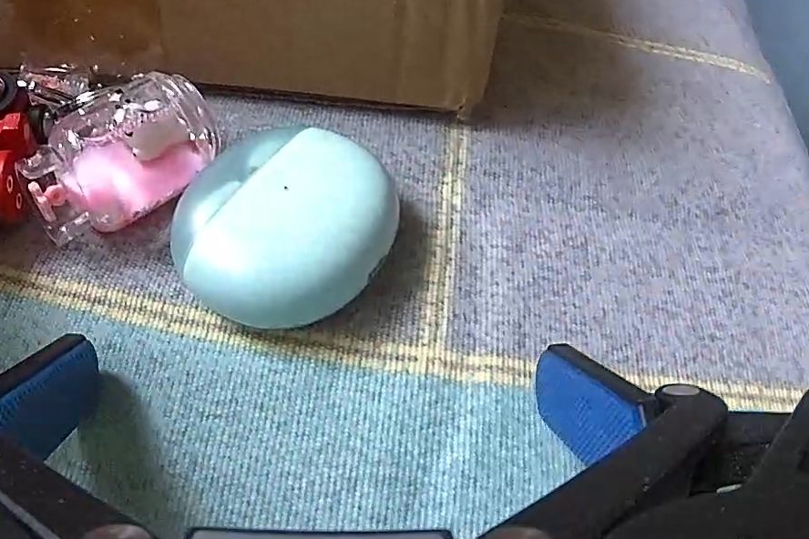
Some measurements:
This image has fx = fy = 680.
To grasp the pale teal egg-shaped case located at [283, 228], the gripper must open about 55 mm.
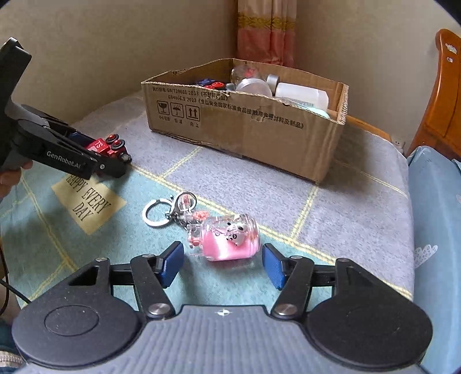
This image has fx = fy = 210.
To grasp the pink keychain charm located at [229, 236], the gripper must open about 29 mm.
